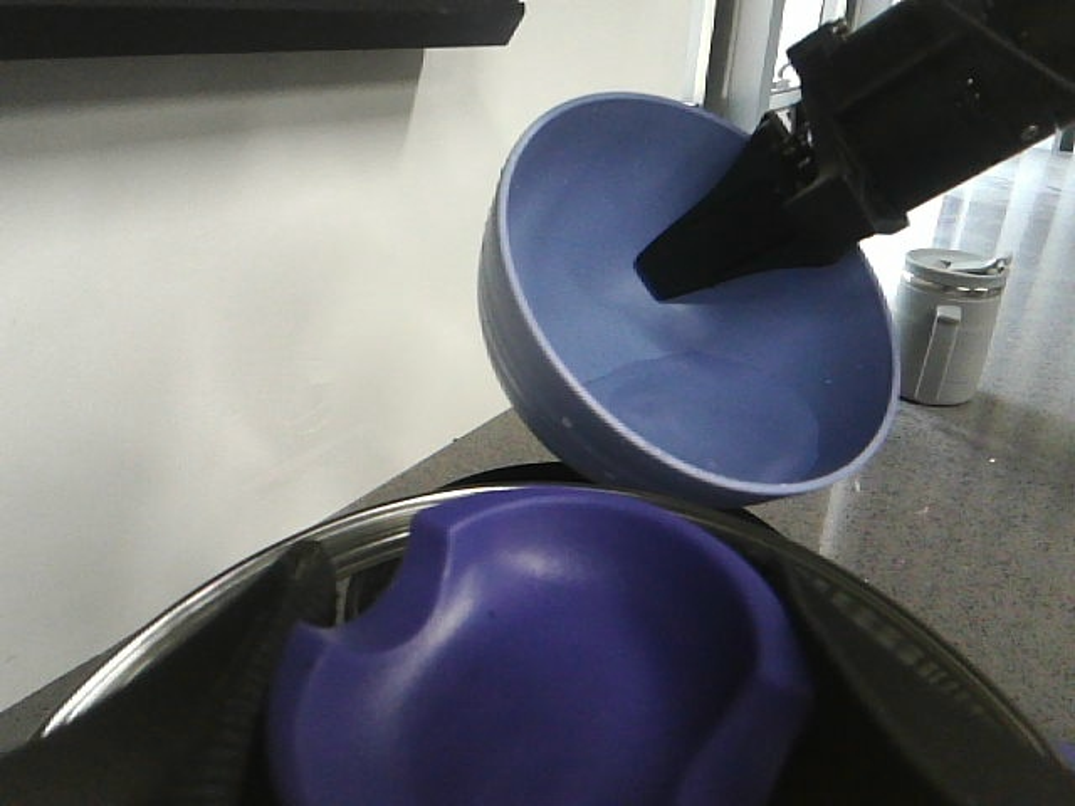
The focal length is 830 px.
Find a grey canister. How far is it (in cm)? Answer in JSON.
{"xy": [946, 309], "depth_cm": 70.7}
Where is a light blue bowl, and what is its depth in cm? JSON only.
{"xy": [741, 393], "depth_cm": 31.0}
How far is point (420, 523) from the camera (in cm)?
10.7
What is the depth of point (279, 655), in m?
0.089
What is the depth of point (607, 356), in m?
0.312
